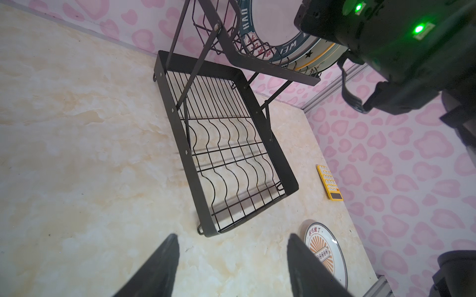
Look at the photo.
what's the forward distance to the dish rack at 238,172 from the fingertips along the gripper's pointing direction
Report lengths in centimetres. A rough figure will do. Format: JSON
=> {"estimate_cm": 30}
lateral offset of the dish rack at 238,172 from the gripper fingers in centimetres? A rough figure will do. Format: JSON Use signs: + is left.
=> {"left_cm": -2}
